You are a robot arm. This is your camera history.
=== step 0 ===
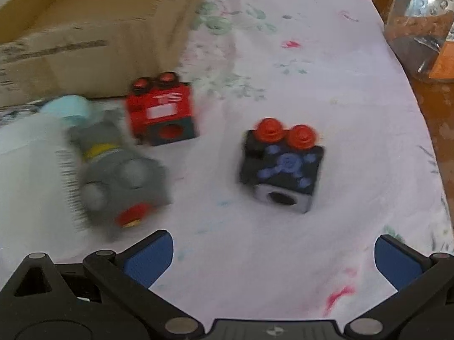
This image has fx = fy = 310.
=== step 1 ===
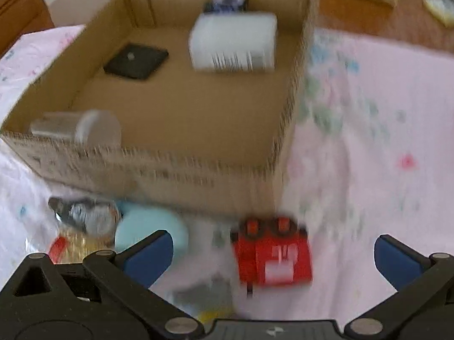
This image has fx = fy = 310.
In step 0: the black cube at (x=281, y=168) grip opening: 0.049 meters
